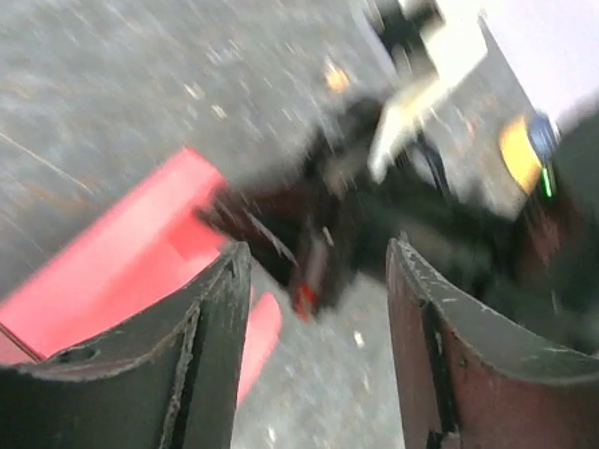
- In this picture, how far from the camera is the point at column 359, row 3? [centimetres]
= 57.1
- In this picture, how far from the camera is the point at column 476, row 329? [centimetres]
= 8.8
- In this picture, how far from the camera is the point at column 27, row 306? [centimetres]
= 20.7
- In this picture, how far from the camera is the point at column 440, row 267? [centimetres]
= 21.6
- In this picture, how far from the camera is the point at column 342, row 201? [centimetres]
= 21.4
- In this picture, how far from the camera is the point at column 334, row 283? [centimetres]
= 23.7
